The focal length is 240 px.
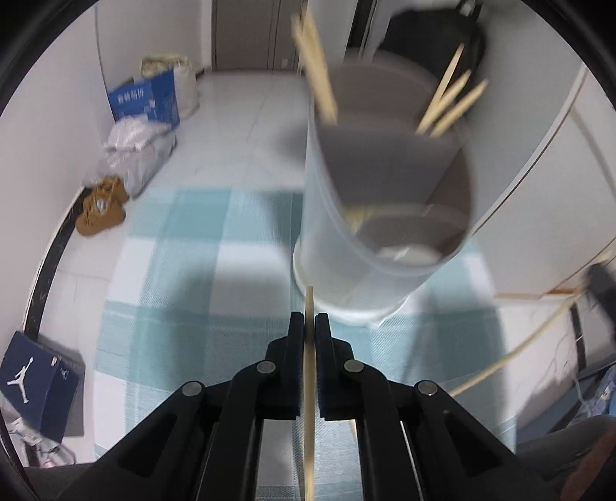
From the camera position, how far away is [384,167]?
0.134 metres

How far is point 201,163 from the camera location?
888 mm

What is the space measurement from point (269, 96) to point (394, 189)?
165.0 centimetres

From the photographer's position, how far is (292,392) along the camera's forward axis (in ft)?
0.230

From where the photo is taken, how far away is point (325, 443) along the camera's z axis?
146 mm

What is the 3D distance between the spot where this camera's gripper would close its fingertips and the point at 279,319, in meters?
0.071

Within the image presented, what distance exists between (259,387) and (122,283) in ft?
0.675

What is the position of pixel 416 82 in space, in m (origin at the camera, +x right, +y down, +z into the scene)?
(0.074, -0.122, 0.114)

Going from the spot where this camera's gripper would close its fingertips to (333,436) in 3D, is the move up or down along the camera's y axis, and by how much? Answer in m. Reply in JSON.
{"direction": "down", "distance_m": 0.101}

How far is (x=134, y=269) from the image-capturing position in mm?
194

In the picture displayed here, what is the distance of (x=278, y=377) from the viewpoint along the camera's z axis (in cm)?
7.6

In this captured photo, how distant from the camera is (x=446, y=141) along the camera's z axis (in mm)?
121

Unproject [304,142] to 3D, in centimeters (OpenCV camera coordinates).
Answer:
(-1.6, -58.2, 104.5)

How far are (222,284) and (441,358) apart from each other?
0.723 feet

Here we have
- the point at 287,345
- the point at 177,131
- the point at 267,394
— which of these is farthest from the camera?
the point at 177,131

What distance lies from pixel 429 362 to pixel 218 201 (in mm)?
279

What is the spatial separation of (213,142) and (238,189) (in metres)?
0.941

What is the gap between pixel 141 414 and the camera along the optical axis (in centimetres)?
13.0

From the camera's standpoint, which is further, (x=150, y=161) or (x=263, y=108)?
(x=263, y=108)

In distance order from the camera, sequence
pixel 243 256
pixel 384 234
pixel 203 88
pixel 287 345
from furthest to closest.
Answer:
pixel 203 88 > pixel 243 256 > pixel 384 234 > pixel 287 345

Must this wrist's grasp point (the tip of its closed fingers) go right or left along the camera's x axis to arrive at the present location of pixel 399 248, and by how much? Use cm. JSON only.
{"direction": "right", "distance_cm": 5.4}

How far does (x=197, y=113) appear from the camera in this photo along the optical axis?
1.133 metres

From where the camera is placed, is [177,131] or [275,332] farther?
[177,131]

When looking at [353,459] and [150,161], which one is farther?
[150,161]

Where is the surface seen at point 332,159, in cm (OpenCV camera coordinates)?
(1.4, -5.7, 12.2)

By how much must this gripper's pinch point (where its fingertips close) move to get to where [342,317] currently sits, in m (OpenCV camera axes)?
(0.029, 0.010, 0.059)

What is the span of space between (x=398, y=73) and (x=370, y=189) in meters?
0.087
